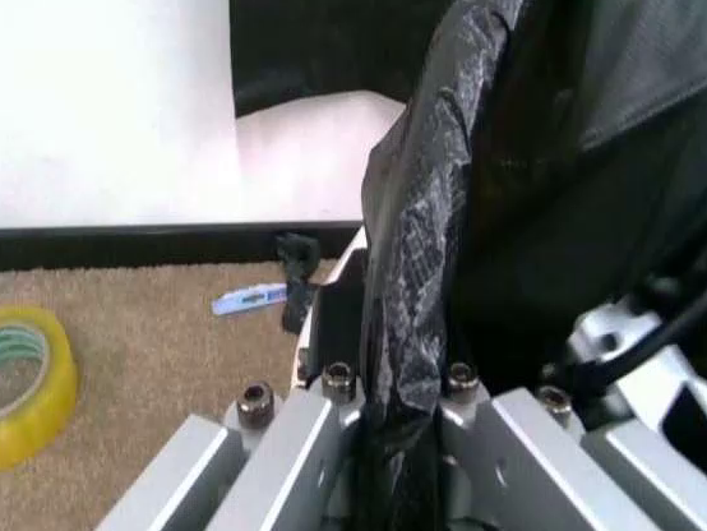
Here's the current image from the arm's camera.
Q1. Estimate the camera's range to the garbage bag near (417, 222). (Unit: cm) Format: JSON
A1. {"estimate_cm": 9.3}

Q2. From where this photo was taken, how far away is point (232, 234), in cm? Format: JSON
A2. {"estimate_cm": 55.0}

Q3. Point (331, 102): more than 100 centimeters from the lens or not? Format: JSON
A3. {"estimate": false}

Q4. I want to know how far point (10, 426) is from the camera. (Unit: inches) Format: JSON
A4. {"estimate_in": 14.4}

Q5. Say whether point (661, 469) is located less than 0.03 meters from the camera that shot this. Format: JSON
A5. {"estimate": false}

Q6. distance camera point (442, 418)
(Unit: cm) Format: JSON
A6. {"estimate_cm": 9.2}

